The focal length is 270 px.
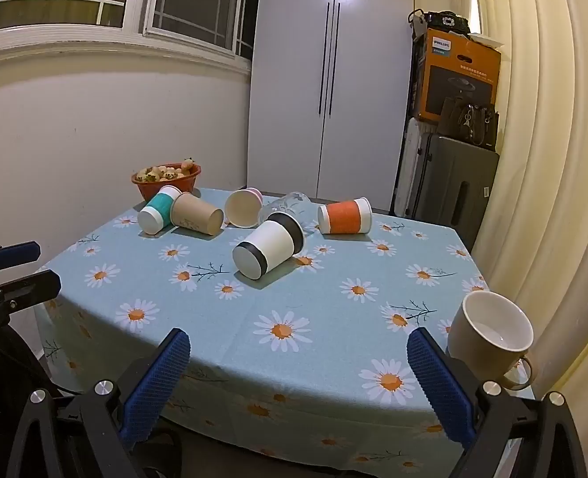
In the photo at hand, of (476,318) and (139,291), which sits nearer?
(476,318)

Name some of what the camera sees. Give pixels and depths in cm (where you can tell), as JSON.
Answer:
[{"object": "black-banded white cup", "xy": [269, 249], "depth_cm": 36.4}, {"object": "clear glass", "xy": [284, 204]}, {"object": "mug", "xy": [492, 339]}]

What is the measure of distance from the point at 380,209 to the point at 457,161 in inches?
29.35

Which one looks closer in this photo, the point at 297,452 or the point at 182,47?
the point at 297,452

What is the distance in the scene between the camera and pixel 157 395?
0.07 m

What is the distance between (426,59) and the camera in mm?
1032

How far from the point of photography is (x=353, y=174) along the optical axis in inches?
66.38

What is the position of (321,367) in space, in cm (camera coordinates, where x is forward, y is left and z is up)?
(25.0, -2.8, -12.9)

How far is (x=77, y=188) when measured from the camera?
2.056 ft

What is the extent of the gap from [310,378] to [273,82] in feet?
5.71

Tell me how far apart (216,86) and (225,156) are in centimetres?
44.0

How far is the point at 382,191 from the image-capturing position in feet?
5.53

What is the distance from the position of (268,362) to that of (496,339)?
0.27 m

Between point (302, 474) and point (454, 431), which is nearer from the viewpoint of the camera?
point (454, 431)

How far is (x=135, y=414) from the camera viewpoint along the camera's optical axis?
0.185 ft

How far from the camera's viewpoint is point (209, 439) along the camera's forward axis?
1.594ft

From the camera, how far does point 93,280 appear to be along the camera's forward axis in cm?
33.6

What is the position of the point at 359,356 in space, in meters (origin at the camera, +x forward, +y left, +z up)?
(0.263, -0.070, -0.124)
